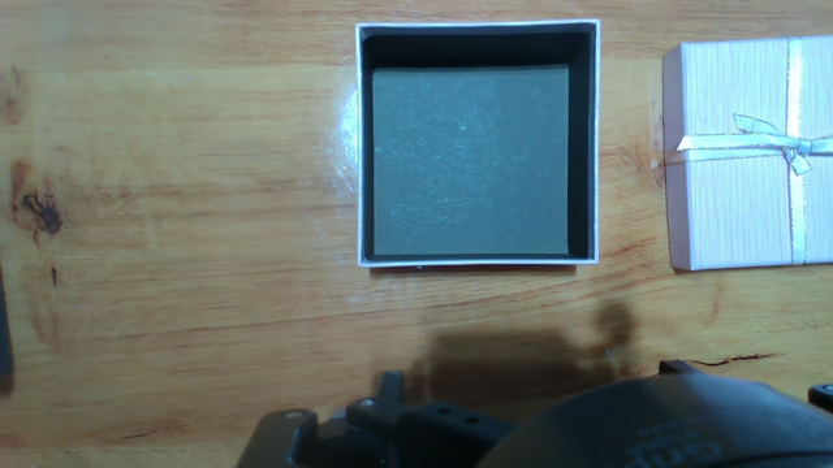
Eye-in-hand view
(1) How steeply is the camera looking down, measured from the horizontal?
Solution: 89 degrees
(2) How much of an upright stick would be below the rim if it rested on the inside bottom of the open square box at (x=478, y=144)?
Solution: 0.07 meters
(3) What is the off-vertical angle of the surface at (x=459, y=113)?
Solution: 89 degrees
